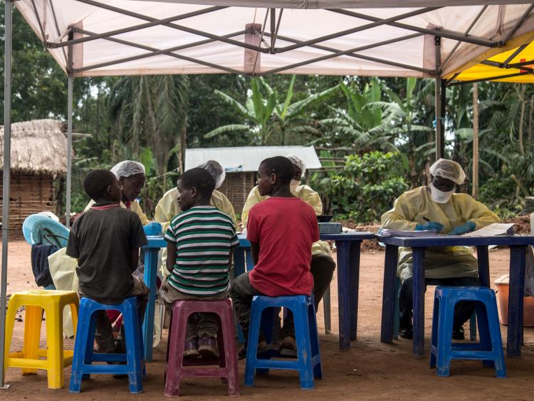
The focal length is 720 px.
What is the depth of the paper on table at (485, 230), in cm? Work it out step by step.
Edges: (462, 235), (514, 231)
Real size ≈ 36.4 cm
Apparent size = √((514 − 462)² + (235 − 231)²) = 52 px
Depth = focal length × real size ÷ apparent size = 720 × 36.4 ÷ 52 = 504.0 cm
